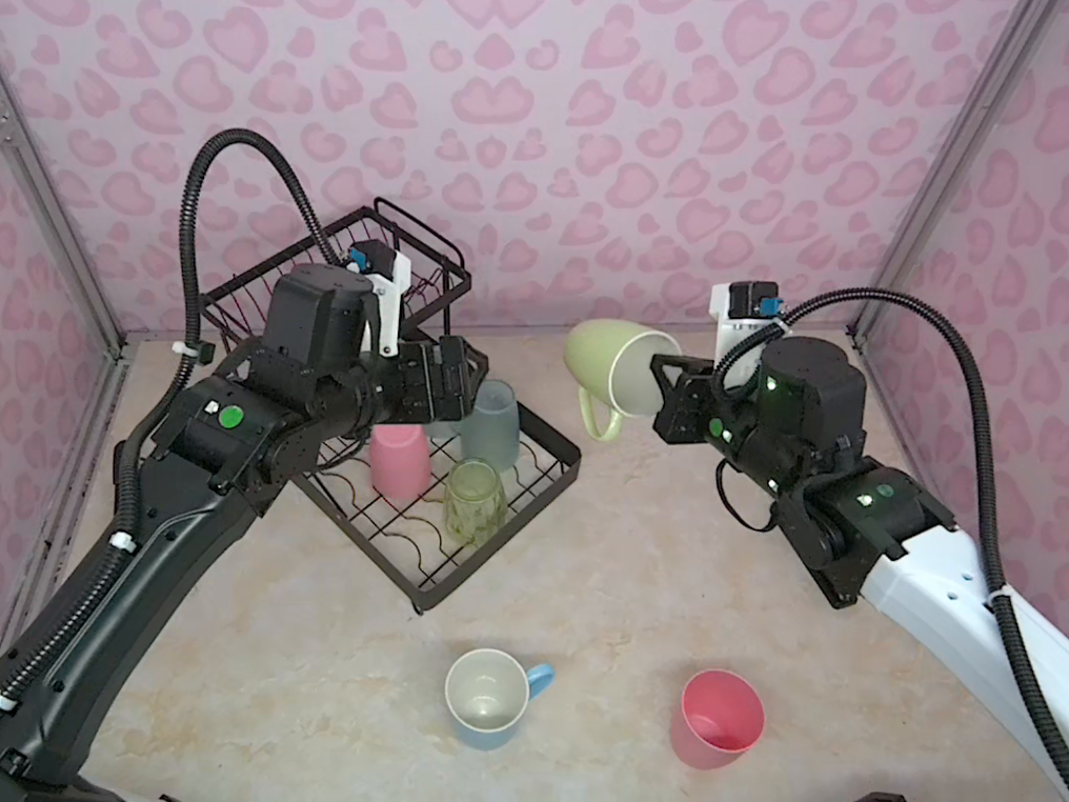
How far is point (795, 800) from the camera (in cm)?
81.0
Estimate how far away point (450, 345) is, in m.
0.62
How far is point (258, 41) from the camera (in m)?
0.92
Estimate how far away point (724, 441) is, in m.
0.64
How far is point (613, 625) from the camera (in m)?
0.93
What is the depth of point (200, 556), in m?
0.47
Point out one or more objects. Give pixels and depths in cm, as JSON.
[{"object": "green transparent cup", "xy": [476, 505], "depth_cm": 91.9}, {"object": "blue mug white inside", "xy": [488, 690], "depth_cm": 86.5}, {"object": "pink cup", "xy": [719, 718], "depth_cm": 84.8}]
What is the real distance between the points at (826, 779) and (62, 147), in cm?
115.9
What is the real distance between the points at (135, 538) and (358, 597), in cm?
54.1
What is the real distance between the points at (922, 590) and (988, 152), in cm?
75.6
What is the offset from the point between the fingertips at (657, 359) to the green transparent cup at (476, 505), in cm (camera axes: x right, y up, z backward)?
-16.9, -16.3, -15.9
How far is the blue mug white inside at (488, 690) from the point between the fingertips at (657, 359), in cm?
40.5
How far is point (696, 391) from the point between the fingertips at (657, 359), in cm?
10.7
